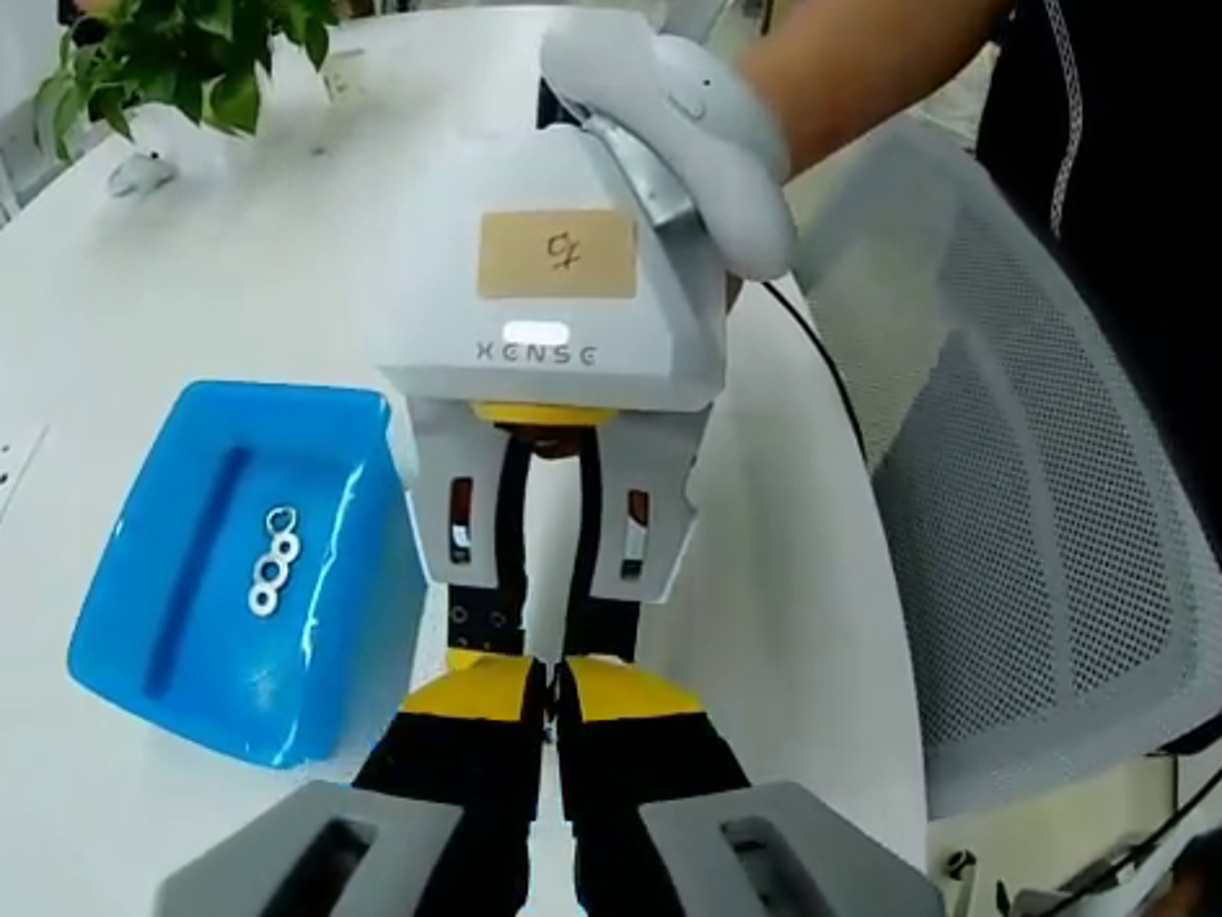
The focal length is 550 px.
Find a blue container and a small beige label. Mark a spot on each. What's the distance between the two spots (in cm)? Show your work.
Blue container: pixel (169, 643), depth ≈ 20.3 cm
Small beige label: pixel (532, 252), depth ≈ 8.7 cm
Gap in the image plane ≈ 23.0 cm
Depth gap = 20.3 - 8.7 = 11.6 cm
Straight-line distance = sqrt(gap in the image plane^2 + depth gap^2) = sqrt(23.0^2 + 11.6^2) = 25.8 cm
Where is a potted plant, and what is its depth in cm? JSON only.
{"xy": [192, 27], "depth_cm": 34.2}
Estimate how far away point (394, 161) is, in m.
0.527
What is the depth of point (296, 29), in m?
0.428
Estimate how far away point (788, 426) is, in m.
0.300
